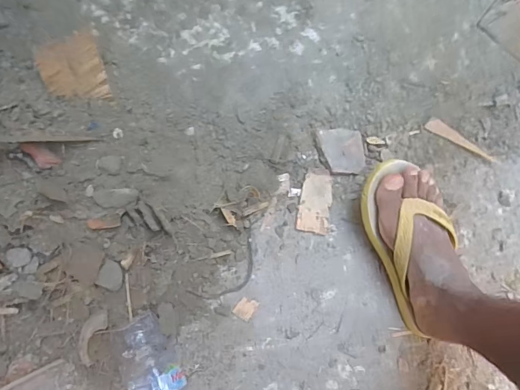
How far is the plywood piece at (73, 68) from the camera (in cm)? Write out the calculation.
Edges: (79, 30), (105, 99)
True size ≈ 7.8 cm
Apparent size = √((105 − 79)² + (99 − 30)²) = 74 px
Focal length ≈ 400 px
Distance = focal length × true size / apparent size = 400 × 7.8 / 74 = 42.2 cm
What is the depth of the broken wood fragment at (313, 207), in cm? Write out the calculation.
Edges: (318, 172), (311, 233)
True size ≈ 7.9 cm
Apparent size = √((318 − 311)² + (233 − 172)²) = 61 px
Distance = focal length × true size / apparent size = 400 × 7.9 / 61 = 51.8 cm
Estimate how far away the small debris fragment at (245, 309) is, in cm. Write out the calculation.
Edges: (254, 299), (240, 319)
True size ≈ 3.0 cm
Apparent size = √((254 − 240)² + (319 − 299)²) = 24 px
Distance = focal length × true size / apparent size = 400 × 3.0 / 24 = 50.0 cm
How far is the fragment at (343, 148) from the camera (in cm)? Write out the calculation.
Edges: (319, 150), (364, 150)
True size ≈ 5.9 cm
Apparent size = 364 − 319 = 45 px
Distance = focal length × true size / apparent size = 400 × 5.9 / 45 = 52.4 cm
